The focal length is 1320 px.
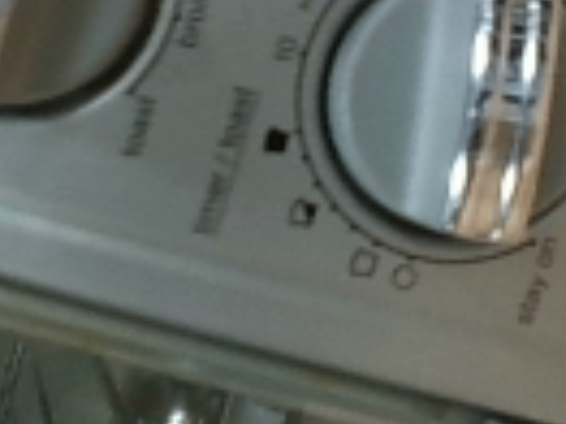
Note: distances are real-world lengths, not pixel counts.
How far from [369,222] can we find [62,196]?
0.04 m

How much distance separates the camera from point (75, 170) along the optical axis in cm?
17.2

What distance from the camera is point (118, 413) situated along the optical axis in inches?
7.23

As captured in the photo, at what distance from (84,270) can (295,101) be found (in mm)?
36

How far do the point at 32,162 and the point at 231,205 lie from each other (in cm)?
2.7

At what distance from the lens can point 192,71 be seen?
17.1 cm

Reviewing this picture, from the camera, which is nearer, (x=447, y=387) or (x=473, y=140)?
(x=473, y=140)

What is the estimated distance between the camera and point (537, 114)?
156 millimetres

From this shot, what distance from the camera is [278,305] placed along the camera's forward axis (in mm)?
177

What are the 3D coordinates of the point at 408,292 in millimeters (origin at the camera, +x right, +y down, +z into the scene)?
(17, 11, 179)

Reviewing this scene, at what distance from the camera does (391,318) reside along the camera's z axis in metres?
0.18

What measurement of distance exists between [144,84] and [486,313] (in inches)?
2.17

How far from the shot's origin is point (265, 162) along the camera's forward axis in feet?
0.57

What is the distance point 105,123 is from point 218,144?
0.01m

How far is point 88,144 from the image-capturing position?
17.1cm

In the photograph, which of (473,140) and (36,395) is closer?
(473,140)

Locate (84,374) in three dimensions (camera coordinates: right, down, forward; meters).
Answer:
(-0.027, 0.022, 0.181)

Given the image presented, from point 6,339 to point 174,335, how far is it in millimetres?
23

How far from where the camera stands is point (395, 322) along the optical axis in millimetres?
179

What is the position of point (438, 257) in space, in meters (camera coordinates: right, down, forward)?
(0.021, 0.006, 0.179)
